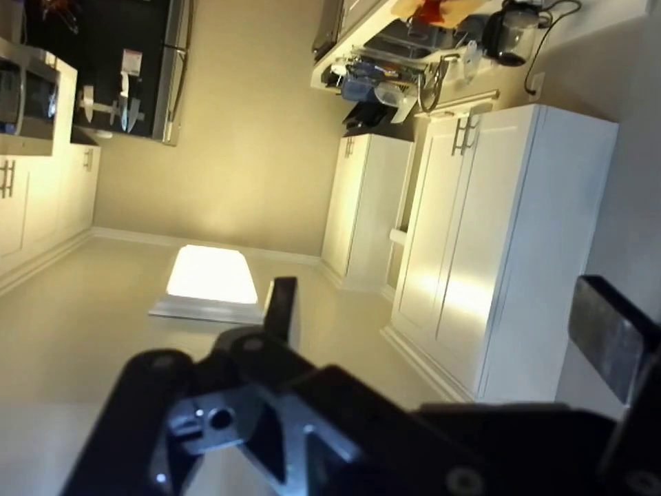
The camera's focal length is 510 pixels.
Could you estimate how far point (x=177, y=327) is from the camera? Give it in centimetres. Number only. 224.9
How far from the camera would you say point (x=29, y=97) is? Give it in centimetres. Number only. 229.0
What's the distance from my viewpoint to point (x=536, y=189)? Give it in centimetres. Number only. 171.4
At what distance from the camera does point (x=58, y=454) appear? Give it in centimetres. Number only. 121.5
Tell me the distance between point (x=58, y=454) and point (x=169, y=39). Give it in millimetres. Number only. 3118
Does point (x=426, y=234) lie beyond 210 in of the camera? No.
